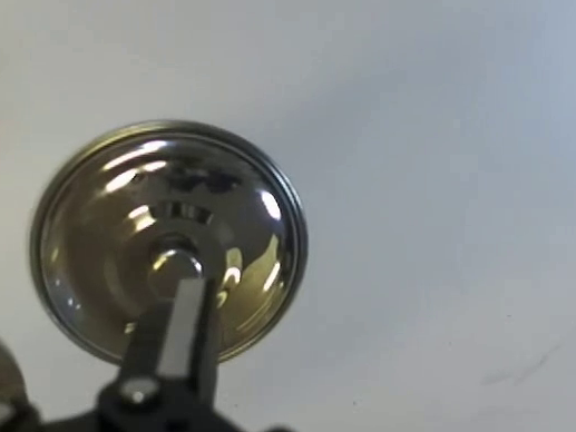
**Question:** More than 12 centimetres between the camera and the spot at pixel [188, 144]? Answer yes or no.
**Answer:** Yes.

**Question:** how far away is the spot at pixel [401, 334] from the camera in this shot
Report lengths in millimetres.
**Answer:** 307

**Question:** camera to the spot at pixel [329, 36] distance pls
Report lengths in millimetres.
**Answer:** 264

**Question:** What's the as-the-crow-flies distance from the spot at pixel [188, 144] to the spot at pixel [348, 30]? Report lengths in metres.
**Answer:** 0.063

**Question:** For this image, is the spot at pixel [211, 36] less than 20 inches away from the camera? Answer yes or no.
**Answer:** Yes.

